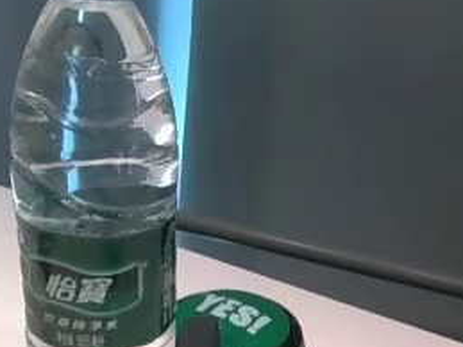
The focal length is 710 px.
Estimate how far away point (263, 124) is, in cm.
97.7
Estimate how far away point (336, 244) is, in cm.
102.1
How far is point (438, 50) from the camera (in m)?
0.857
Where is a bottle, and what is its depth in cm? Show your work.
Position in the image: (93, 142)
Opposite edges: (13, 192), (176, 192)
Size in pixels = 176 - 13 = 163 px
Real size: about 5.9 cm
Distance from the camera = focal length * real size / size in pixels = 710 * 5.9 / 163 = 25.7 cm
